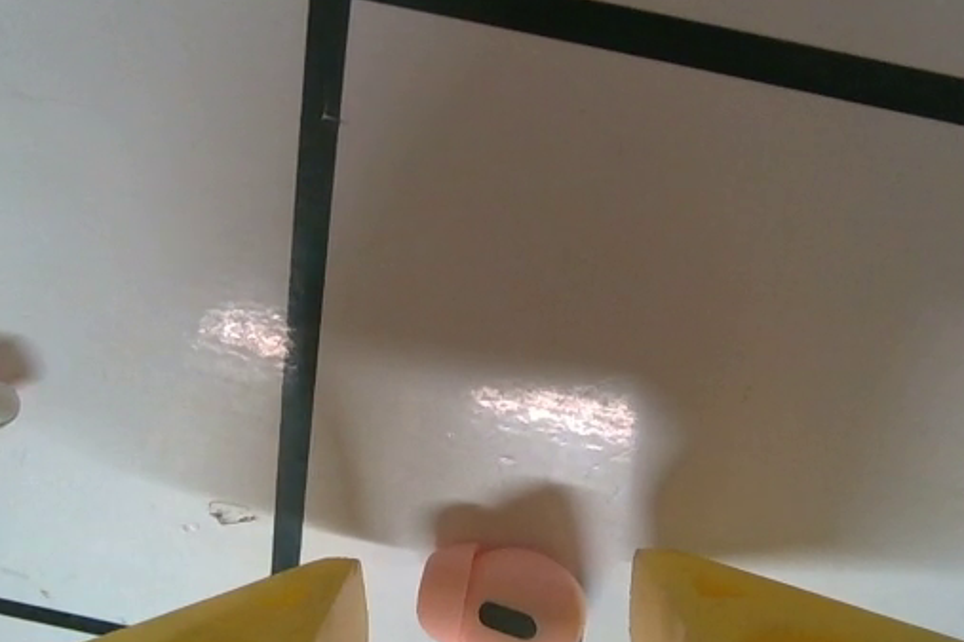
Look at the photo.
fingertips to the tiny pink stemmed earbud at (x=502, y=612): 0.1 in
